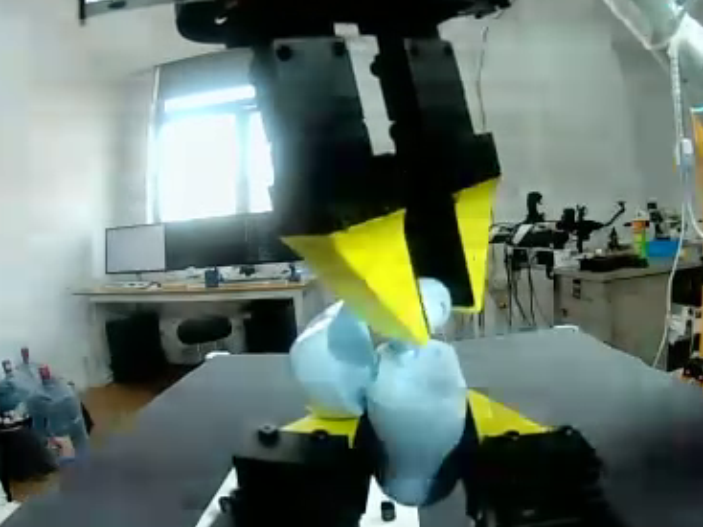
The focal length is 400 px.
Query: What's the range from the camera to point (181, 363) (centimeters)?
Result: 280.8 centimeters
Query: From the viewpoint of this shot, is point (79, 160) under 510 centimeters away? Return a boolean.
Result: True
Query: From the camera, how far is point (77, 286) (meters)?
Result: 2.349 meters
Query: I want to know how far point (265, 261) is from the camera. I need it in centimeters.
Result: 251.7 centimeters
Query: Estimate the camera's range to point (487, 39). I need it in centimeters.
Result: 257.7 centimeters
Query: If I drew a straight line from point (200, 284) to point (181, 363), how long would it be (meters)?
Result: 0.886 meters
